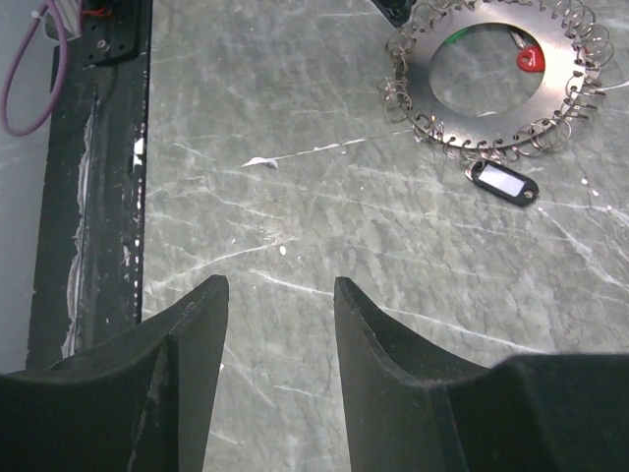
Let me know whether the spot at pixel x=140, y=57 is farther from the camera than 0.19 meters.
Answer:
Yes
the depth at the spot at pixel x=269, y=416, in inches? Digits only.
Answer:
12.5
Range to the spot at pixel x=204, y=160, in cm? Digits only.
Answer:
39.6
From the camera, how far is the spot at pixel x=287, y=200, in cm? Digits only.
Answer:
36.4
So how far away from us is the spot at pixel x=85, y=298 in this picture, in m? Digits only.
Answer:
0.383
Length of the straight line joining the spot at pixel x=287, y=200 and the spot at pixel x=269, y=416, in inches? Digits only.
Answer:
6.8
